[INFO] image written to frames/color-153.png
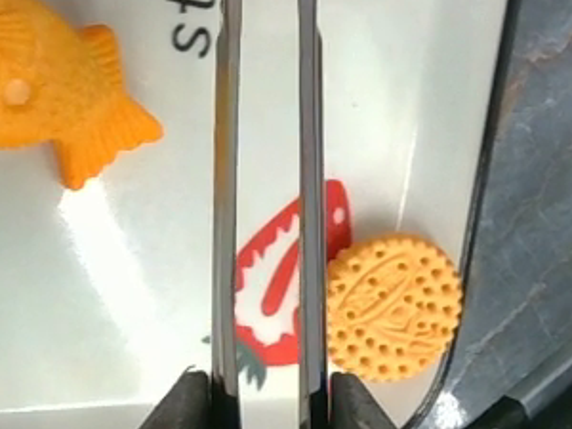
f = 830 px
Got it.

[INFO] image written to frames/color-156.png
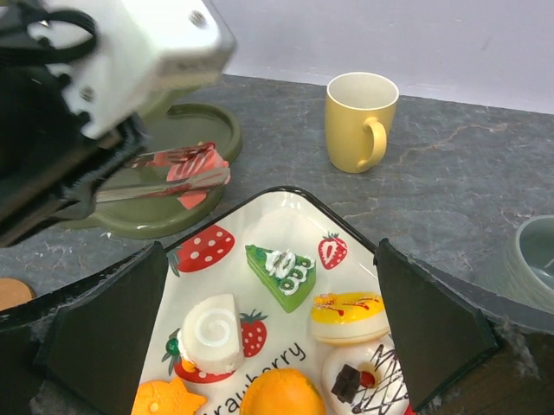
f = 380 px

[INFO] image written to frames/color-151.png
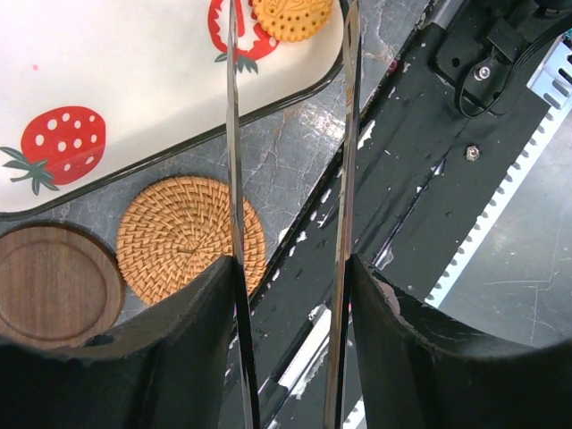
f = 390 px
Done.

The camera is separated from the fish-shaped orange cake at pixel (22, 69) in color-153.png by 19 cm.
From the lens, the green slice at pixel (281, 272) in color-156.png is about 34 cm away.
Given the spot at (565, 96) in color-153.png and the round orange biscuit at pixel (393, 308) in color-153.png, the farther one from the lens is the spot at (565, 96) in color-153.png.
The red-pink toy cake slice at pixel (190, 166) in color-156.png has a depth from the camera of 34 cm.
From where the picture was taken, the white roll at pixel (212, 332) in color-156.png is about 30 cm away.
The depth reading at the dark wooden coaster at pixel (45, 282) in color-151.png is 25 cm.
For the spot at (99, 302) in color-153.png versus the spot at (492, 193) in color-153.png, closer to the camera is the spot at (99, 302) in color-153.png.
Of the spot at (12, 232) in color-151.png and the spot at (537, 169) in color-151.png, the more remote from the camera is the spot at (537, 169) in color-151.png.
